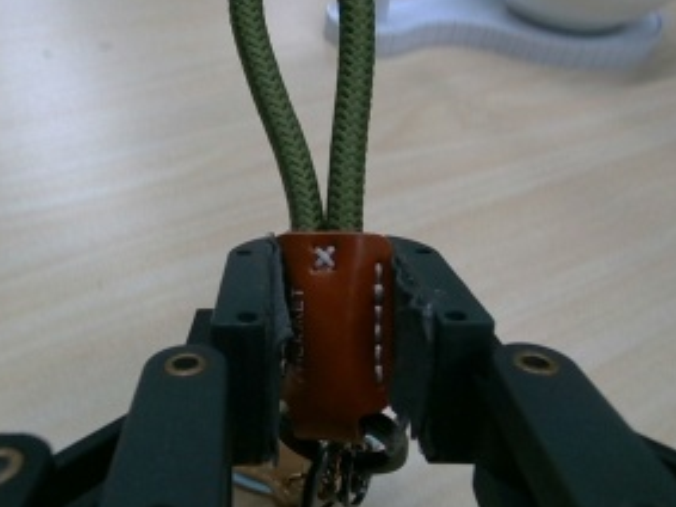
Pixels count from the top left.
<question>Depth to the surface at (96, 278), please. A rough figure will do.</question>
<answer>18 cm.</answer>
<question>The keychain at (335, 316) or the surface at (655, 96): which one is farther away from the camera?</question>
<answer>The surface at (655, 96).</answer>
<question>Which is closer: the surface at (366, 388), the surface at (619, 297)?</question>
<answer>The surface at (366, 388).</answer>
